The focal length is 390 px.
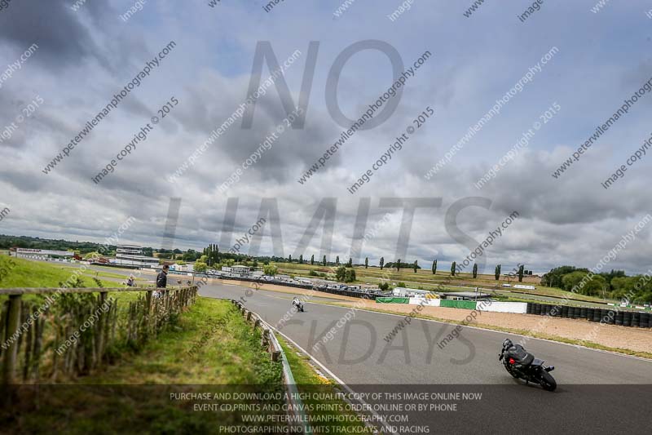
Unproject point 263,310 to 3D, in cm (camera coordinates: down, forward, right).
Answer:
(738, 3098, -495)

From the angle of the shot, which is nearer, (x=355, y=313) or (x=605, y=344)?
(x=605, y=344)

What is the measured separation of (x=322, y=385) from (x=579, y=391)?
6355mm

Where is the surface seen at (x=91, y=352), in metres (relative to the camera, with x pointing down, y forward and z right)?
(2.21, 6.38, -3.83)

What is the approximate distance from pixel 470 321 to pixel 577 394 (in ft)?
65.2

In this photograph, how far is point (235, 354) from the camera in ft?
32.9

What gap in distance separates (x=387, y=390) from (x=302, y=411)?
4297 millimetres

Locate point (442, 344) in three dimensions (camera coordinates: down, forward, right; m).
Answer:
(5.39, 16.64, 4.95)

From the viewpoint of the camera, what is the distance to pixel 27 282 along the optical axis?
8102 mm

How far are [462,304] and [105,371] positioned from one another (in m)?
42.0

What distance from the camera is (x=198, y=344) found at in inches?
392

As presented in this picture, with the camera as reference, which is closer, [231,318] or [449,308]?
[231,318]

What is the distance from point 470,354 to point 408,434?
8.85 meters

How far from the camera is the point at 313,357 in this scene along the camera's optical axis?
43.2ft

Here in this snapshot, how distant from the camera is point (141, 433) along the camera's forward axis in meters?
4.62

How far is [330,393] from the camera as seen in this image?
8742 millimetres

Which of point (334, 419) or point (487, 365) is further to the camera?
point (487, 365)

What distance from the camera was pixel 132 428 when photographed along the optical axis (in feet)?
15.4

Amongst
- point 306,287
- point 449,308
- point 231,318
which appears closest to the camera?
point 231,318

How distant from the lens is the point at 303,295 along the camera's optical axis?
2275 inches

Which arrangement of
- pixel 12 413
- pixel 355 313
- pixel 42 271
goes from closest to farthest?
pixel 12 413 < pixel 42 271 < pixel 355 313

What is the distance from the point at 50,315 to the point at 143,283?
945 inches

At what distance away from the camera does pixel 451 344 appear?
55.1 feet
